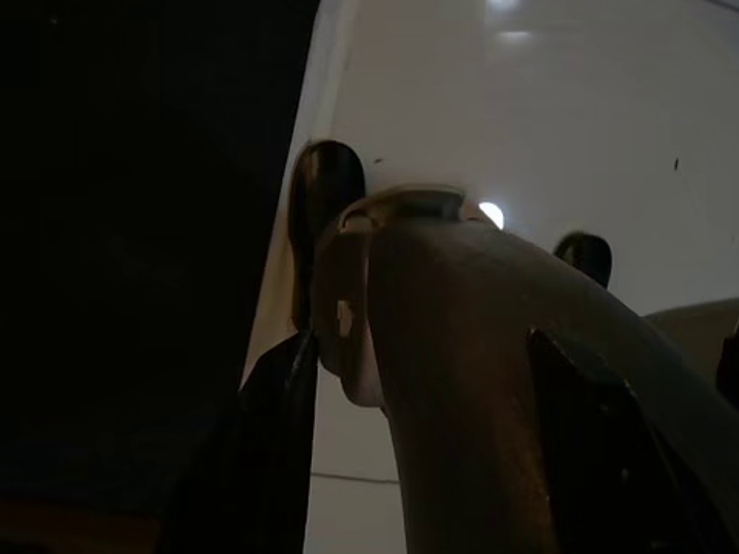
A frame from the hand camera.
- 3D distance between the spot at pixel (557, 23) and the spot at pixel (699, 19) (centimetres): 15.0
- depth at the spot at pixel (275, 369) (centimetres): 9.4
- the spot at pixel (608, 121) distance from the spot at pixel (338, 11) (centimetres): 27.8
